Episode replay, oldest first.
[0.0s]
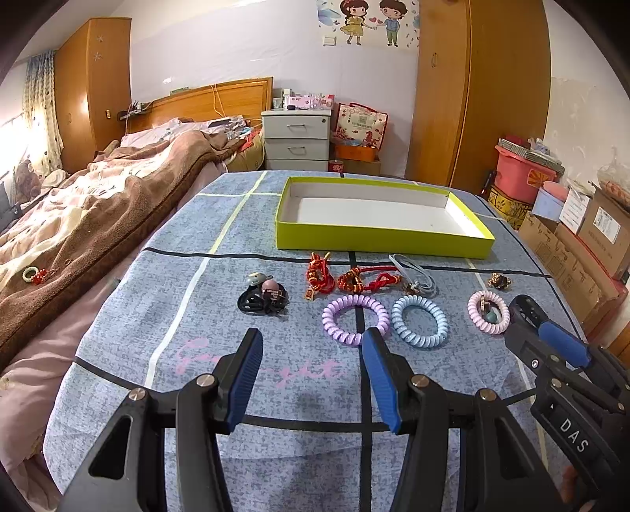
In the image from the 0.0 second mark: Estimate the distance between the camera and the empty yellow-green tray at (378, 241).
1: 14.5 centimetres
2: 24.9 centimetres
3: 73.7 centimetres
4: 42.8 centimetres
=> 2
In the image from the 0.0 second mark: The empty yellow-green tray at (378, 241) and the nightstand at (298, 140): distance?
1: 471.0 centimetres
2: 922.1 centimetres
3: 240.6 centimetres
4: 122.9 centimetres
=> 4
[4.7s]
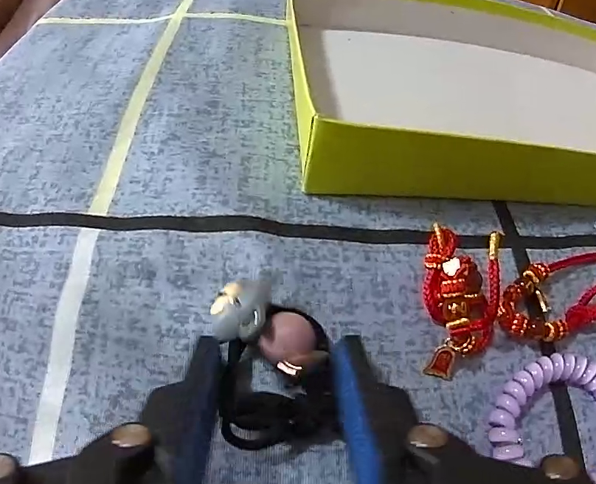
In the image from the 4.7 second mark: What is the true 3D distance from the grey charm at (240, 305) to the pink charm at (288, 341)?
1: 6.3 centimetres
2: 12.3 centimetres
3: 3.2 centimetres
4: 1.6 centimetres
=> 4
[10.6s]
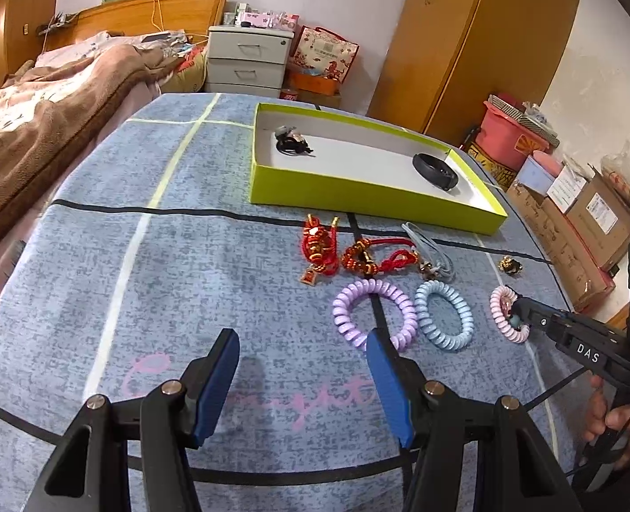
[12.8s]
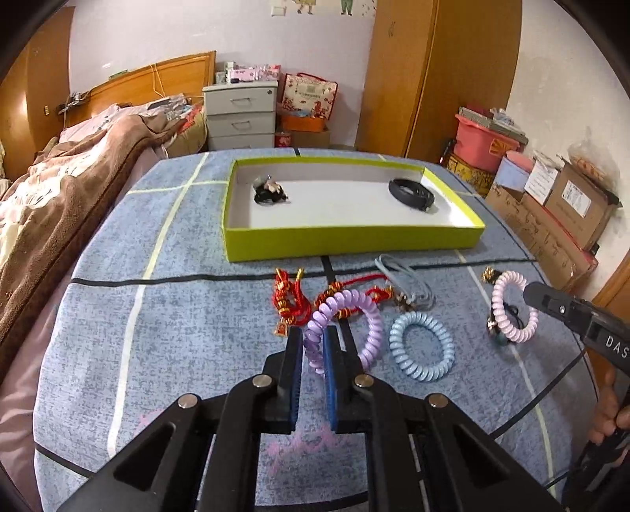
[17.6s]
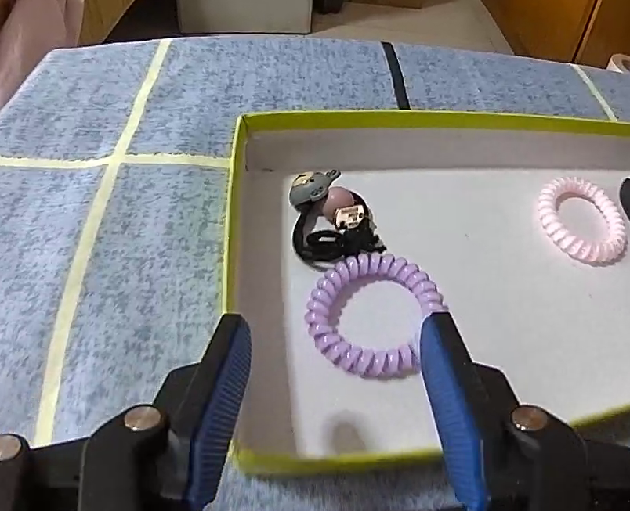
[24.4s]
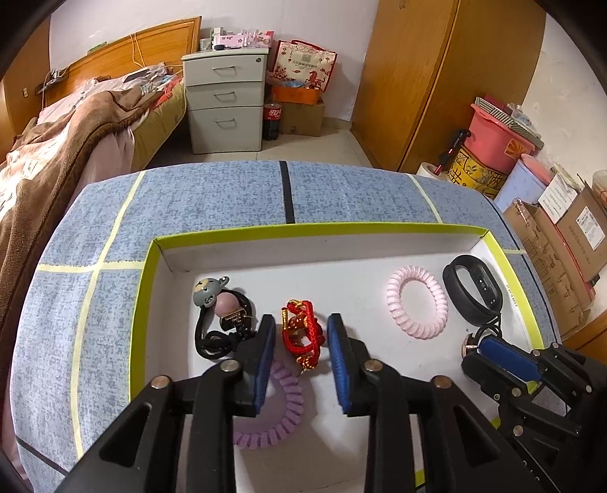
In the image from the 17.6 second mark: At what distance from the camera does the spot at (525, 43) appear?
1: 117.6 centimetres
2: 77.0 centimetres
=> 1
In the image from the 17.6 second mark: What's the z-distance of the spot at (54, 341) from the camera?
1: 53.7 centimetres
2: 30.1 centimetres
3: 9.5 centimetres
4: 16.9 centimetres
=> 4
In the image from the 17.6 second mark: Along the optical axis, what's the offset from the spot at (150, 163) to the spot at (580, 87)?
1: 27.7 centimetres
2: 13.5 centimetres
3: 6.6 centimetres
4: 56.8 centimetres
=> 3
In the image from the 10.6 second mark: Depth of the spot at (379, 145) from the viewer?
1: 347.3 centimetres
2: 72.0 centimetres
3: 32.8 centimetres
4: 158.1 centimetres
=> 3
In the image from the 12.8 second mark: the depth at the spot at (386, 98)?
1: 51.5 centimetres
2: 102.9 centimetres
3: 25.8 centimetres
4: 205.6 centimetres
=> 2
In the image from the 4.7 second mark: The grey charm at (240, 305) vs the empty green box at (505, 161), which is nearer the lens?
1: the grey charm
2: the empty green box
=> 1
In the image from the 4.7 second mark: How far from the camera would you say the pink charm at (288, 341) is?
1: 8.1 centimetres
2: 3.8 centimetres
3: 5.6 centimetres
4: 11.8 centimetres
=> 4
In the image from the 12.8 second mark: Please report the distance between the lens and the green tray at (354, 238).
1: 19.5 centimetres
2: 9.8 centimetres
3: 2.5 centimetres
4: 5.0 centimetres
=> 1
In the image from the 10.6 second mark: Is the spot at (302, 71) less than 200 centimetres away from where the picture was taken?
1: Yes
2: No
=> 1
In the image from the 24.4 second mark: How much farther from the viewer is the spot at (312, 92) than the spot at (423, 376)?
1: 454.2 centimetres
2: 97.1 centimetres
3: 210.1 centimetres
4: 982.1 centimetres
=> 2
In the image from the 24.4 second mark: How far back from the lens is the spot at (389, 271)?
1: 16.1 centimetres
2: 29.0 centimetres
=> 1
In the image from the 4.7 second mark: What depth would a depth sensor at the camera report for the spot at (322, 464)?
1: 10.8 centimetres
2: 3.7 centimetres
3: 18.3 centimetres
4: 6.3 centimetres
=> 1
